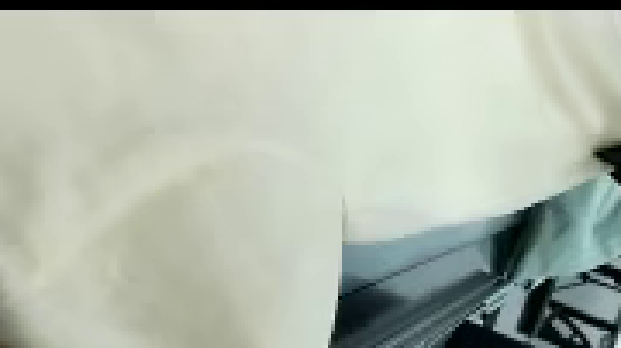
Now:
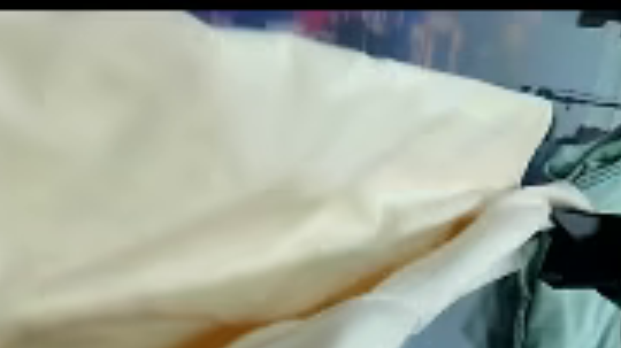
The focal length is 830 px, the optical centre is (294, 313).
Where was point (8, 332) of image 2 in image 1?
out of view
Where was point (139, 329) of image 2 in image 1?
out of view
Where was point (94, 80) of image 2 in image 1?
out of view
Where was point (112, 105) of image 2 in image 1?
out of view
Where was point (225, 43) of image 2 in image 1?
out of view
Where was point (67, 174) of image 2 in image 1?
out of view
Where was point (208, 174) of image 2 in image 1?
out of view
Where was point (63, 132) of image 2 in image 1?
out of view
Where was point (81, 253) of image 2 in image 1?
out of view
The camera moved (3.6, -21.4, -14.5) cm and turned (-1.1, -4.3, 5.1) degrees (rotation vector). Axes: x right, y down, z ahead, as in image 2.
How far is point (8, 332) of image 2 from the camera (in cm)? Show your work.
Match in image 1: out of view, so can't triangulate
Estimated depth ~ 25.3 cm
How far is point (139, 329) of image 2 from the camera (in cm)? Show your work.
Match in image 1: out of view, so can't triangulate
Estimated depth ~ 29.1 cm
